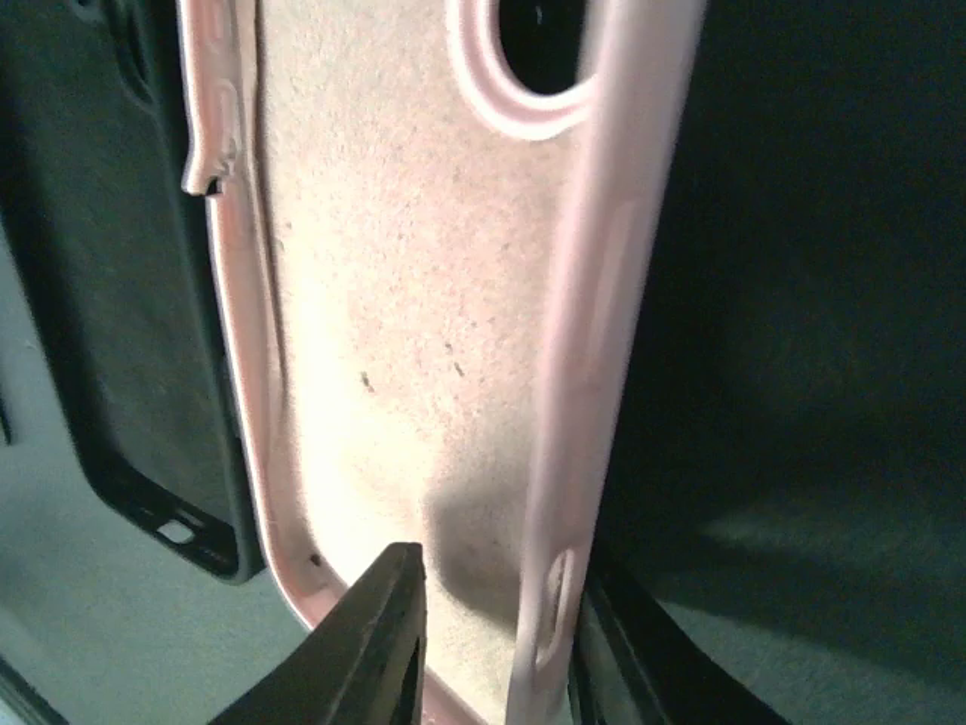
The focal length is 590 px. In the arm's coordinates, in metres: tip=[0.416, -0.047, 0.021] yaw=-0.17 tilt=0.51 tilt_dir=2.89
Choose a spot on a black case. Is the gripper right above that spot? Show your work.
Black case: pixel (109, 237)
Spot straight below the gripper: (494, 569)
Error right in the image ≈ -0.101 m
Error up in the image ≈ 0.044 m
Image right, in the arm's axes = (cos(yaw), sin(yaw)) = (cos(-0.17), sin(-0.17)) = (0.986, -0.169)
Image up, in the arm's axes = (-sin(yaw), cos(yaw)) = (0.169, 0.986)
Move = error right × image right + error up × image up = -0.101 × (0.986, -0.169) + 0.044 × (0.169, 0.986) = (-0.092, 0.060) m
Goal = tip + move = (0.416, -0.047) + (-0.092, 0.060) = (0.324, 0.013) m
Distance to move = √((-0.092)² + 0.060²) = 0.110 m
Lined up (within 0.02 m)? 0.110 ≥ 0.02, so no
